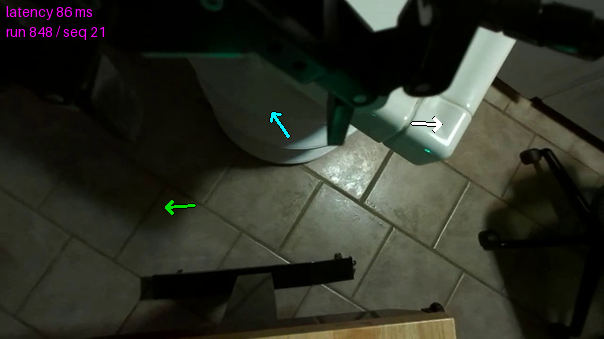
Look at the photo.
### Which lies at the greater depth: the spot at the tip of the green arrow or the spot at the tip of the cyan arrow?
The spot at the tip of the green arrow.

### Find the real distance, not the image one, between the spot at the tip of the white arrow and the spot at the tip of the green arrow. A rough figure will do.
110 centimeters.

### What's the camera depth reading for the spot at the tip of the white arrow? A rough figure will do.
33 centimeters.

